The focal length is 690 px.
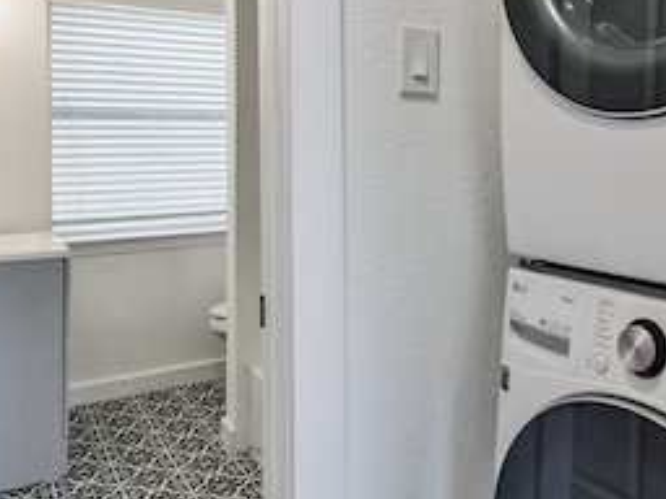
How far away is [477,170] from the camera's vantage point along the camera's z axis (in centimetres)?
118

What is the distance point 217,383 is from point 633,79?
11.0 feet

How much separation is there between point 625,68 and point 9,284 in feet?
8.01

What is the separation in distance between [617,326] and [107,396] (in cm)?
322

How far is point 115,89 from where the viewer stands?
3.64 meters

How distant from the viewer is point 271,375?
3.86ft

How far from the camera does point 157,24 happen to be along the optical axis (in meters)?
3.66

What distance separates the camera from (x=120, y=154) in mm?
3687

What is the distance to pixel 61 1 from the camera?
3375 mm

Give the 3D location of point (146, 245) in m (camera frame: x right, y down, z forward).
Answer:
(-0.92, -0.05, 3.73)

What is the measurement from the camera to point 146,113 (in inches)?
147

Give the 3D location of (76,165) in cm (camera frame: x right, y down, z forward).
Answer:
(-123, -45, 358)

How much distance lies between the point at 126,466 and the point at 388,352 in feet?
6.70

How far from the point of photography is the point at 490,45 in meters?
1.15

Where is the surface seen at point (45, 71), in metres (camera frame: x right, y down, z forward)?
(-1.35, -0.87, 3.42)

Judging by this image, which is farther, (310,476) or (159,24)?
(159,24)

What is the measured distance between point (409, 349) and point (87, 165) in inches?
112

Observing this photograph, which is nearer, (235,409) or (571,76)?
(571,76)

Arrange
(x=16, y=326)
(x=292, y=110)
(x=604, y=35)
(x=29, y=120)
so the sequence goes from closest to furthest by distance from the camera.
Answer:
(x=604, y=35), (x=292, y=110), (x=16, y=326), (x=29, y=120)

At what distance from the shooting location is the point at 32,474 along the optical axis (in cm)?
278

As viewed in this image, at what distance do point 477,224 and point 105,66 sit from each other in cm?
291

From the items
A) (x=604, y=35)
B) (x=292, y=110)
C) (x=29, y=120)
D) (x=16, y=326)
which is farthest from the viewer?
(x=29, y=120)

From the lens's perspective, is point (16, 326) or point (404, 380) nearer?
point (404, 380)
